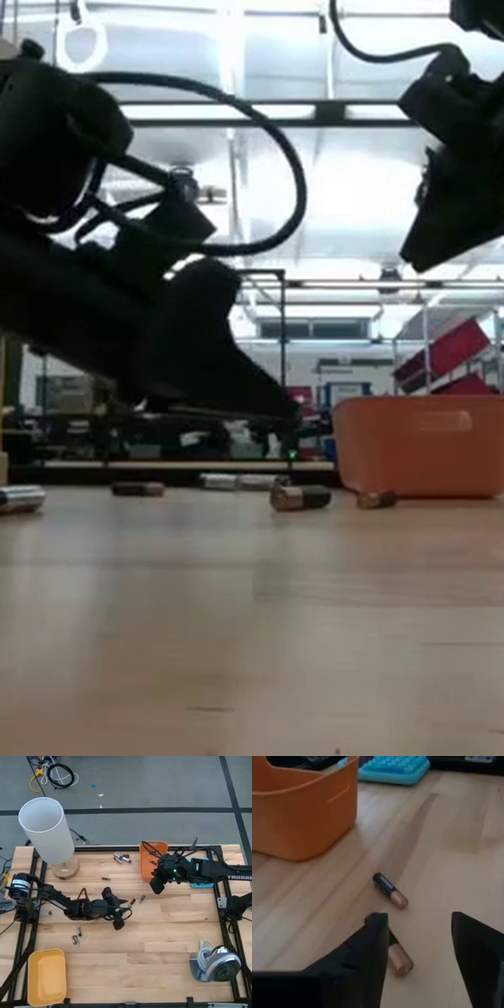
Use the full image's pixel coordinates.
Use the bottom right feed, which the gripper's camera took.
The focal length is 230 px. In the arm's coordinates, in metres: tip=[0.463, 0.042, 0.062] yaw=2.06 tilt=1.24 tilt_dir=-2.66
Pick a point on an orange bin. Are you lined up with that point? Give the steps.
Orange bin: pixel (276, 812)
Spot straight below the gripper: (411, 981)
Offset right in the picture ≈ -0.110 m
Offset up in the picture ≈ 0.112 m
Picture right, in the arm's axes = (cos(yaw), sin(yaw)) = (cos(2.06), sin(2.06)) = (-0.470, 0.883)
Picture up, in the arm's axes = (-sin(yaw), cos(yaw)) = (-0.883, -0.470)
Move = offset right × picture right + offset up × picture up = -0.110 × (-0.470, 0.883) + 0.112 × (-0.883, -0.470) = (-0.047, -0.150) m
New position = tip + move = (0.463, 0.042) + (-0.047, -0.150) = (0.416, -0.108) m
Length of the move = √((-0.047)² + (-0.150)²) = 0.157 m
Lined up (within 0.02 m)? 0.157 ≥ 0.02, so no
